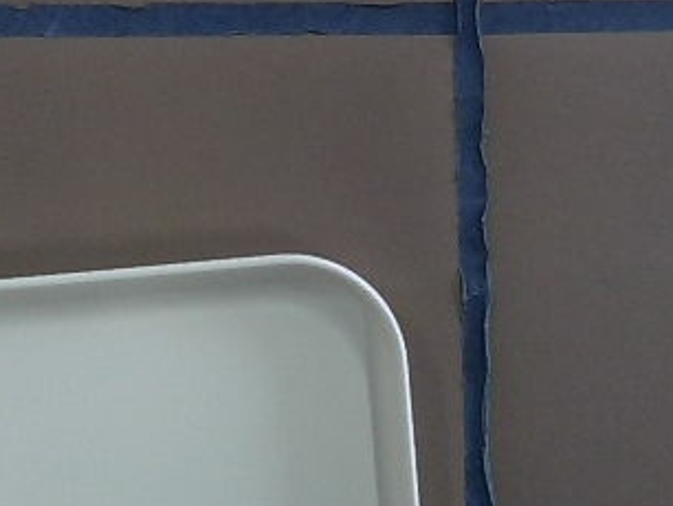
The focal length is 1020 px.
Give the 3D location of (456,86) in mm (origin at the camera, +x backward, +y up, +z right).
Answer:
(-314, 51, 37)

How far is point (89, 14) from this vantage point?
0.305m

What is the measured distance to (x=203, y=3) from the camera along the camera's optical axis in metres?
0.307

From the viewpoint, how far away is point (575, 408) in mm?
320

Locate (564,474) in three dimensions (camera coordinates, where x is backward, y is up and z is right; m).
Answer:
(-0.321, -0.069, 0.071)

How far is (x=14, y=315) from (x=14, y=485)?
5.0 centimetres

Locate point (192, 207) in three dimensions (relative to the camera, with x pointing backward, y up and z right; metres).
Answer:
(-0.308, 0.014, -0.043)

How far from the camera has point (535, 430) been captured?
1.048ft

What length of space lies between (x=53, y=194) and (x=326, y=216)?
82 millimetres

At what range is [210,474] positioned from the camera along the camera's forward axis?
30.9cm

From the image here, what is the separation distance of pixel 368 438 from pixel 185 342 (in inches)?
2.46

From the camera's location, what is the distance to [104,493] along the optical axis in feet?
1.007

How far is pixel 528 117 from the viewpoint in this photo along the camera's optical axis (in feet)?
1.038

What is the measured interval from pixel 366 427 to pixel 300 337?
0.034 m

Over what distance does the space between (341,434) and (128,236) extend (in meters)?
0.088

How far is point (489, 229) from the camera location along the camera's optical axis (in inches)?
12.46

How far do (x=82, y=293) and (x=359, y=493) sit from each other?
103 millimetres

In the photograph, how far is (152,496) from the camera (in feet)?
1.011
